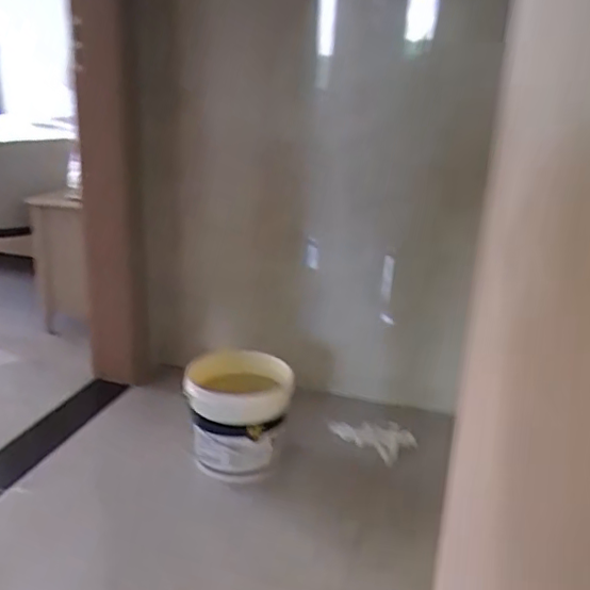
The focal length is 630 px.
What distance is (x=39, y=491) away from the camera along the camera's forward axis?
5.338 feet

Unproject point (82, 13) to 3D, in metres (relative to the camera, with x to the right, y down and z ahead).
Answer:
(-0.545, -0.722, 1.623)

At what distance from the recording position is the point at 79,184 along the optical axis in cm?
206.1

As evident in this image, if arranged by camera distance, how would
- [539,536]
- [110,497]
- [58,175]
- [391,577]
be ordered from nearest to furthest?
[539,536], [391,577], [110,497], [58,175]

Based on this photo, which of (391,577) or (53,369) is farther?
(53,369)

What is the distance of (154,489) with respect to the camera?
1.572m

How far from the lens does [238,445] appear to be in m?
1.526

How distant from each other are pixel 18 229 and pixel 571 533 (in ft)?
6.934

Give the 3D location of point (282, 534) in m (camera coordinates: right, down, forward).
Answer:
(-0.026, 0.511, 1.353)

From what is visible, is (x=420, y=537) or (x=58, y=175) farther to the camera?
(x=58, y=175)

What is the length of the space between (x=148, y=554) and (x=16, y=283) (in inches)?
52.66

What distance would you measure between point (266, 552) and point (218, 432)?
313 mm

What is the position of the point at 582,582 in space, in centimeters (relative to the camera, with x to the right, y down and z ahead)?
(31.8, 31.8, 70.1)

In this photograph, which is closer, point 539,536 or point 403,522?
point 539,536

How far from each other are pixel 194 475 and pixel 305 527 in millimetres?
349

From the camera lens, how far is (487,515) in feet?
2.313

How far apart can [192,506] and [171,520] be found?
2.15 inches

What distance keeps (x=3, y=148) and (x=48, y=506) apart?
1.232 meters

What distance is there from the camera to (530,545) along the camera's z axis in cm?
70.3

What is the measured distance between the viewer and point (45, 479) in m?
1.648

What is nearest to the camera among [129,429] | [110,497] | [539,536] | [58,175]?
[539,536]

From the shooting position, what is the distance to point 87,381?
204.2 centimetres

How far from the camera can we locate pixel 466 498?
27.67 inches
